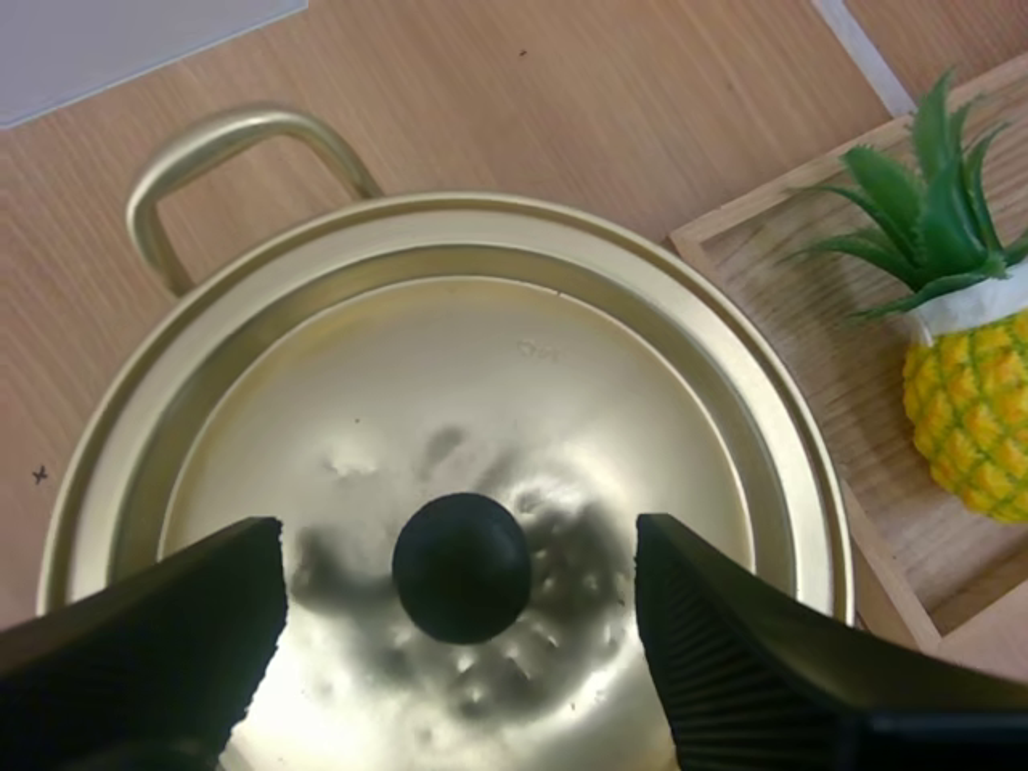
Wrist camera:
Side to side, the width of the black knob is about 2.8 cm.
